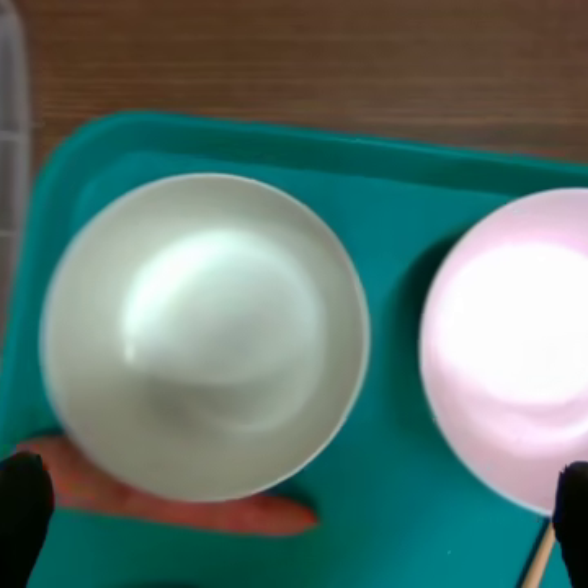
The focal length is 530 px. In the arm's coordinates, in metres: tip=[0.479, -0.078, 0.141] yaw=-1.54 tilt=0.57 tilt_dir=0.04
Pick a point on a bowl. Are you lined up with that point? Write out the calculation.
Bowl: pixel (203, 342)
Where the gripper would land: (304, 414)
Offset right in the picture: about -0.045 m
Offset up in the picture: about 0.028 m
Picture right, in the arm's axes = (cos(yaw), sin(yaw)) = (cos(-1.54), sin(-1.54)) = (0.031, -1.000)
Picture up, in the arm's axes = (-sin(yaw), cos(yaw)) = (1.000, 0.031)
Move = offset right * picture right + offset up * picture up = -0.045 * (0.031, -1.000) + 0.028 * (1.000, 0.031) = (0.027, 0.046) m
Target = tip + move = (0.479, -0.078) + (0.027, 0.046) = (0.506, -0.032) m
Distance to move = sqrt(0.027^2 + 0.046^2) = 0.053 m
Lined up (within 0.02 m)? 0.053 >= 0.02, so no
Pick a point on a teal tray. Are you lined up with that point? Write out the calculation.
Teal tray: pixel (418, 530)
Where the gripper would land: (304, 414)
Offset right in the picture: about 0.050 m
Offset up in the picture: about -0.053 m
Picture right, in the arm's axes = (cos(yaw), sin(yaw)) = (cos(-1.54), sin(-1.54)) = (0.031, -1.000)
Picture up, in the arm's axes = (-sin(yaw), cos(yaw)) = (1.000, 0.031)
Move = offset right * picture right + offset up * picture up = 0.050 * (0.031, -1.000) + (-0.053) * (1.000, 0.031) = (-0.051, -0.052) m
Target = tip + move = (0.479, -0.078) + (-0.051, -0.052) = (0.428, -0.130) m
Distance to move = sqrt((-0.051)^2 + (-0.052)^2) = 0.073 m
Lined up (within 0.02 m)? 0.073 >= 0.02, so no
